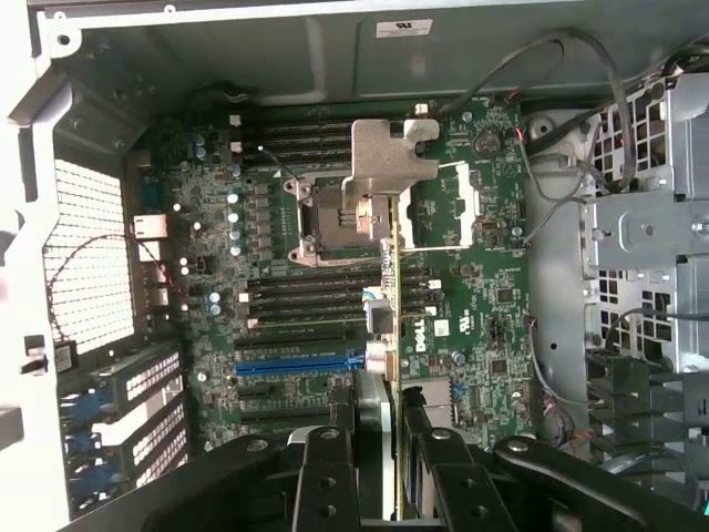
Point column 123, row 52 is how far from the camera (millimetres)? 244
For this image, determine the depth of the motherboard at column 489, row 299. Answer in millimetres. 358
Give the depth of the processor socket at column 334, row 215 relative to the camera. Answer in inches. 13.8
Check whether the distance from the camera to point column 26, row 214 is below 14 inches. Yes.
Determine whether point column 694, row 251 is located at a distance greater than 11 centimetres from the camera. Yes.
